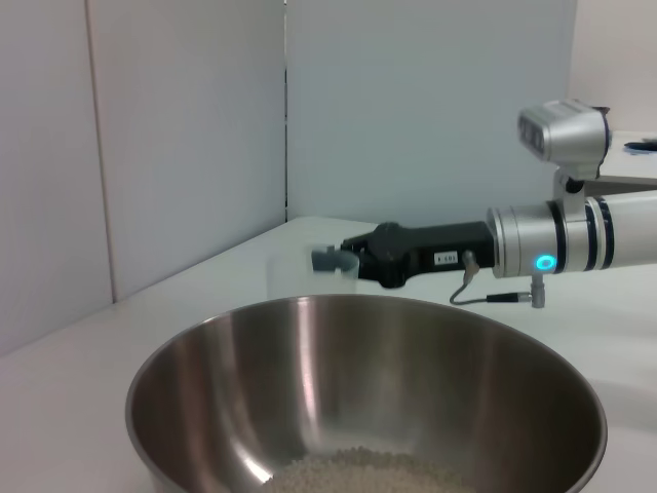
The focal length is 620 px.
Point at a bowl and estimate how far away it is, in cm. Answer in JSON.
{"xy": [272, 384], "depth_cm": 38.4}
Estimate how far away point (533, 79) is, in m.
0.838
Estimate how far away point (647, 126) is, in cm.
247.5
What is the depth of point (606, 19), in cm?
241.8
